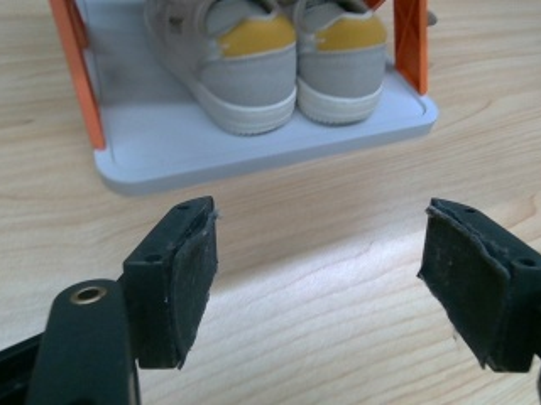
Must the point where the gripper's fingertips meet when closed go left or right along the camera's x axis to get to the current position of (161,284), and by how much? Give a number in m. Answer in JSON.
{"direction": "left", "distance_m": 0.034}

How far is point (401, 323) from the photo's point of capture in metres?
0.18

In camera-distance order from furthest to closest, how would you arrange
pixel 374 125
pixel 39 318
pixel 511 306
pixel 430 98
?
1. pixel 430 98
2. pixel 374 125
3. pixel 39 318
4. pixel 511 306

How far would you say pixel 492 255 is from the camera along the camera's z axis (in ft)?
0.23

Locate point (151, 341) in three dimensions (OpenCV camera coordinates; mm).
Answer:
(-22, 26, 70)

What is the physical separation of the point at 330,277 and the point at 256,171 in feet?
0.27

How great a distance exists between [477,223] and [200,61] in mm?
182

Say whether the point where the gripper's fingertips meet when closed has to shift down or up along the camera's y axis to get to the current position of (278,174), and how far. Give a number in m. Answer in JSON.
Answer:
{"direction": "up", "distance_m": 0.025}

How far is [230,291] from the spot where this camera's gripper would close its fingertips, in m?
0.09

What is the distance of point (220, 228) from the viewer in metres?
0.20

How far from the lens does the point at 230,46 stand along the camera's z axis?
0.650 ft

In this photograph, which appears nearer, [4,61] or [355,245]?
[355,245]

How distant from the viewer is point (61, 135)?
9.23 inches

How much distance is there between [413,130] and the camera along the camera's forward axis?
263mm

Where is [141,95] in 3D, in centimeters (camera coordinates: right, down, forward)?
(-8.8, -7.3, 25.4)

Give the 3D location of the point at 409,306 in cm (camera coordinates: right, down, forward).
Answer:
(7.3, 5.4, 18.8)

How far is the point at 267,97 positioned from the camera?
219 mm

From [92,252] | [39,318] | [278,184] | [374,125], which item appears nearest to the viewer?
[39,318]

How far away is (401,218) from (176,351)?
18.1 centimetres

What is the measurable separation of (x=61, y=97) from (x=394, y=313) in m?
0.25

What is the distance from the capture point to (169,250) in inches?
2.77

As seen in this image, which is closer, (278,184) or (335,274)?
(335,274)

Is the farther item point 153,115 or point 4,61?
point 4,61

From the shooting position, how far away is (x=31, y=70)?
0.27 meters

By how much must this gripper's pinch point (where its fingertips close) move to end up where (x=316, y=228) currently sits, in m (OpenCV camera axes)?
(0.013, 0.008, 0.099)

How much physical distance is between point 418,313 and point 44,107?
0.26 metres

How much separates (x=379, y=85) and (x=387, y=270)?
0.12 meters
